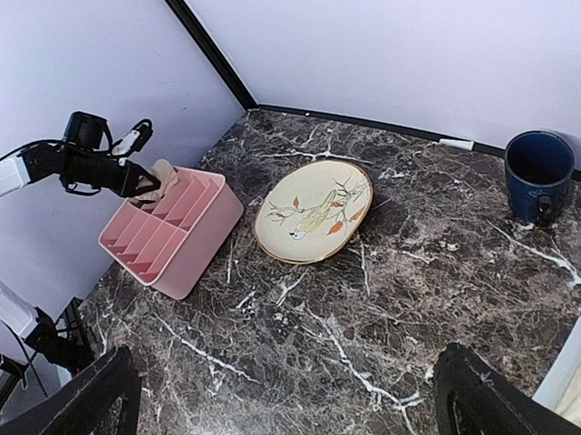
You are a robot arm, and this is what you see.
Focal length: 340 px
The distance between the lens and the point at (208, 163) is 32.6 inches.
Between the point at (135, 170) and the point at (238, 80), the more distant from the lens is the point at (238, 80).
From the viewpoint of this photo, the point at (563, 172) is 12.9 inches away.
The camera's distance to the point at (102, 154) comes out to 22.0 inches.
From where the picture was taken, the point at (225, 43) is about 30.5 inches away.
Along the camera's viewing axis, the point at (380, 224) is 19.3 inches out.
